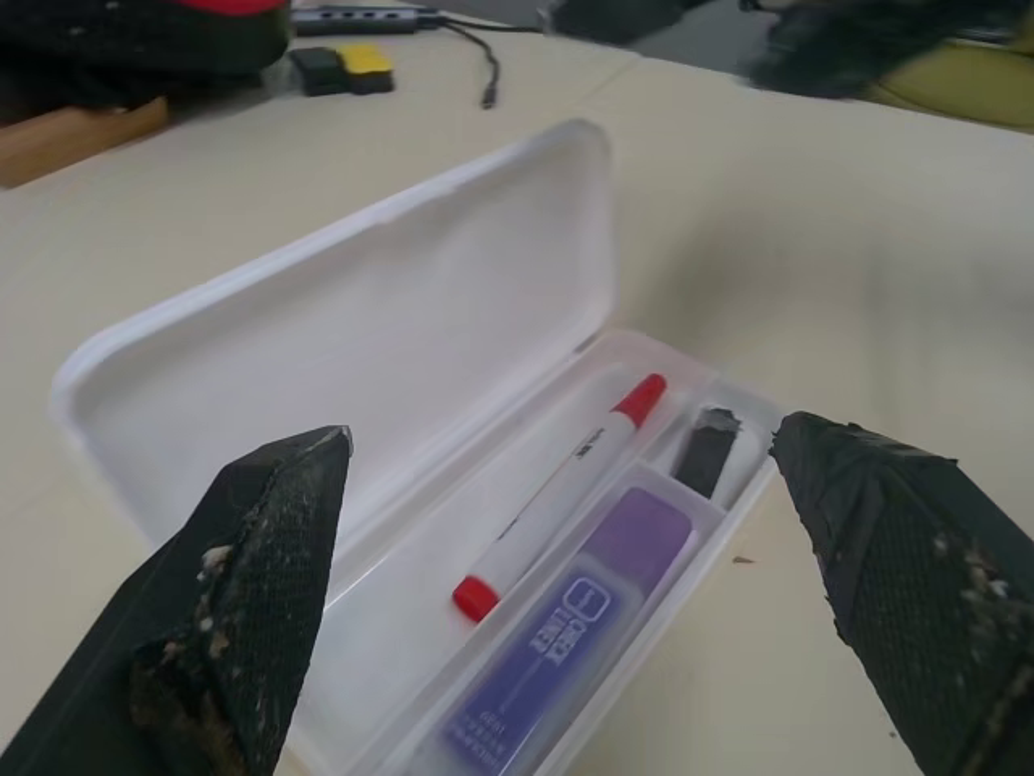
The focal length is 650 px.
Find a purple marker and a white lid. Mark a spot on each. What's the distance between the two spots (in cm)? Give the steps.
Purple marker: at (522, 702), depth ≈ 17.8 cm
White lid: at (404, 322), depth ≈ 19.0 cm
Offset across the image ≈ 11.2 cm
Depth offset = 19.0 − 17.8 = 1.2 cm
Distance = √(offset across the image² + depth offset²) = √(11.2² + 1.2²) = 11.3 cm
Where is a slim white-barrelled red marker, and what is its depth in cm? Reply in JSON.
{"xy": [525, 537], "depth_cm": 21.9}
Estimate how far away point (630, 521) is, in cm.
22.2
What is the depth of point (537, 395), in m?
0.264
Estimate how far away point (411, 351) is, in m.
0.197
